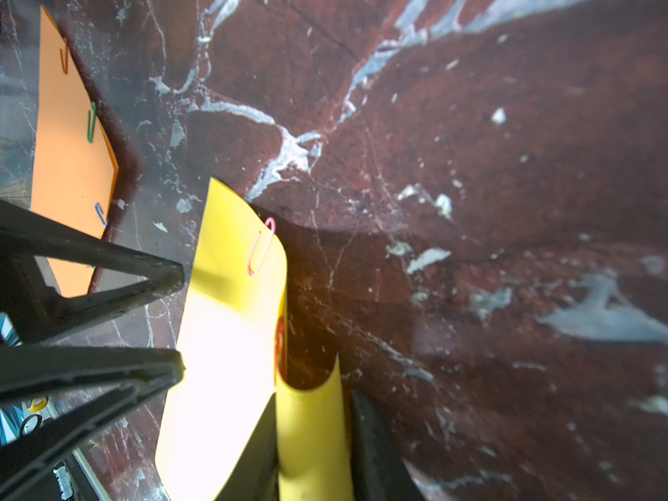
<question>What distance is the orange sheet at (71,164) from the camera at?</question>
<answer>Approximately 20.4 cm.</answer>
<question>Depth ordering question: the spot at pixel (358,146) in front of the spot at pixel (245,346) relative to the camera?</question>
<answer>Yep.</answer>
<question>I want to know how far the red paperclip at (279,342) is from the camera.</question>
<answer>Approximately 10.9 cm.</answer>
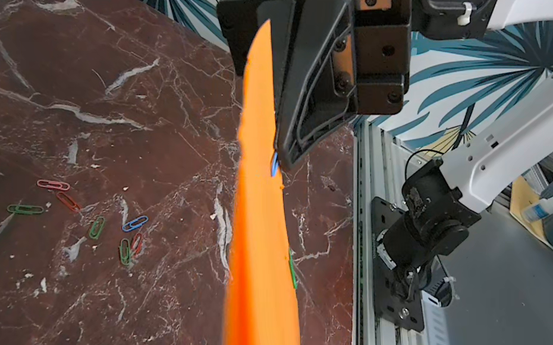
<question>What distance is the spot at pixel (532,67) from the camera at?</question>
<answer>Approximately 69.8 cm.</answer>
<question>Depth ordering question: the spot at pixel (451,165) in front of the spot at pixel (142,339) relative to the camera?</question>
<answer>Nope.</answer>
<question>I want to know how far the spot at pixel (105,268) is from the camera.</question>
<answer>Approximately 38.5 cm.</answer>
